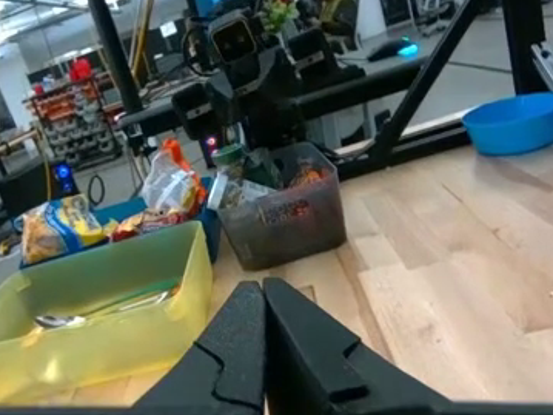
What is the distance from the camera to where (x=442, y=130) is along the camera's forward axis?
0.78 meters

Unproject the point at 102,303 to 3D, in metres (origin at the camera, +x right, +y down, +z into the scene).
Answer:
(-0.214, 0.118, 0.591)

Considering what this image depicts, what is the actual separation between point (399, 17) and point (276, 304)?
5.28m

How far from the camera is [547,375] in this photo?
0.32 meters

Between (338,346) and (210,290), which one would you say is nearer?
(338,346)

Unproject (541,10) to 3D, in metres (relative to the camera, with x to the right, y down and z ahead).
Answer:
(0.343, -0.258, 0.701)

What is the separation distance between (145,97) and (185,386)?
4.370 feet

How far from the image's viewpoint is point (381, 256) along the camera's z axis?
1.684 feet

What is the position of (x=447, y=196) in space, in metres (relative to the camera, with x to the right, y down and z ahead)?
(0.194, -0.012, 0.605)

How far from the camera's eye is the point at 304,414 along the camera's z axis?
0.231 ft

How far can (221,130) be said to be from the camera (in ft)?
2.00

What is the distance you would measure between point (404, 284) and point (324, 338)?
0.39 meters

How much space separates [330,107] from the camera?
1.18 meters

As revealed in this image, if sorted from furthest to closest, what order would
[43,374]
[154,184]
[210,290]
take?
[154,184]
[210,290]
[43,374]

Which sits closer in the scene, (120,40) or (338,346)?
(338,346)

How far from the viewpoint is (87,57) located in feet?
15.97

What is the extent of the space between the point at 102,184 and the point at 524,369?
442.5 centimetres

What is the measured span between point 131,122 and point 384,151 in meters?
0.72

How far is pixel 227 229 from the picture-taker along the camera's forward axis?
21.57 inches

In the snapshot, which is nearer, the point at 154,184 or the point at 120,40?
the point at 154,184

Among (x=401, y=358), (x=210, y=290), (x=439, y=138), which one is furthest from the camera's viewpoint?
(x=439, y=138)

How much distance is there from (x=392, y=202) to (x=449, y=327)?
0.866 feet

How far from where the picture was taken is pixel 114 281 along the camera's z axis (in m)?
0.59
